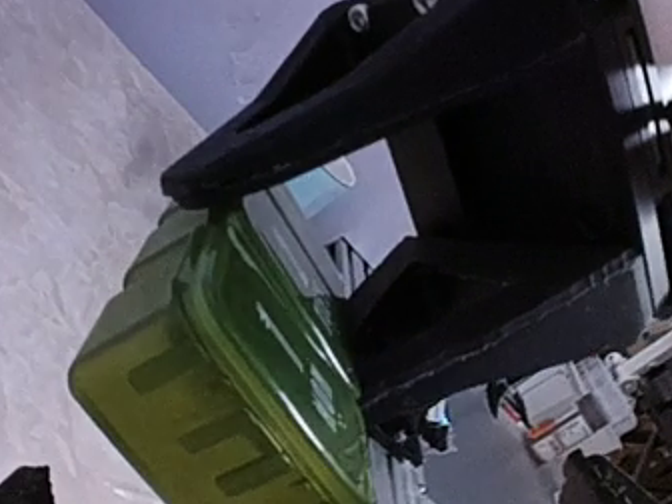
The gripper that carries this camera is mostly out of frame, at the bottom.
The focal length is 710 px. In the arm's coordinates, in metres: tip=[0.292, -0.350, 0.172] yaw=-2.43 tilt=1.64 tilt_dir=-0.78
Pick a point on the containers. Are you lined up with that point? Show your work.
Containers: at (229, 383)
Where the gripper would land if it went straight down: (311, 502)
Error right in the image ≈ -0.028 m
Error up in the image ≈ -0.006 m (measured in the arm's xy plane; from this camera angle, the point appears above the landing spot)
Image right, in the arm's axes = (cos(yaw), sin(yaw)) = (cos(-2.43), sin(-2.43)) = (-0.757, -0.653)
Image up, in the arm's axes = (-sin(yaw), cos(yaw)) = (0.653, -0.757)
Move = error right × image right + error up × image up = -0.028 × (-0.757, -0.653) + (-0.006) × (0.653, -0.757) = (0.017, 0.023) m
New position = tip + move = (0.292, -0.350) + (0.017, 0.023) = (0.309, -0.327) m
Distance to move = √(0.017² + 0.023²) = 0.029 m
Lined up (within 0.02 m)? 0.029 ≥ 0.02, so no
